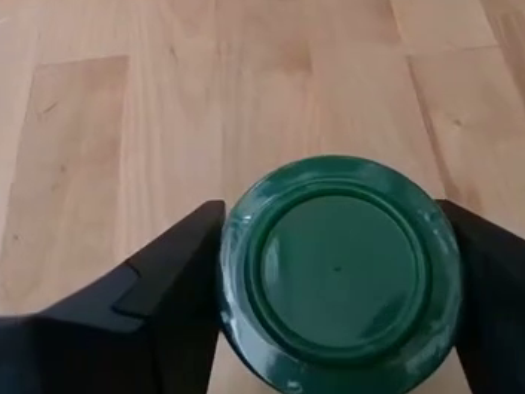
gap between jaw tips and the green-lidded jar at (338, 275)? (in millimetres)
Something like 29 mm.
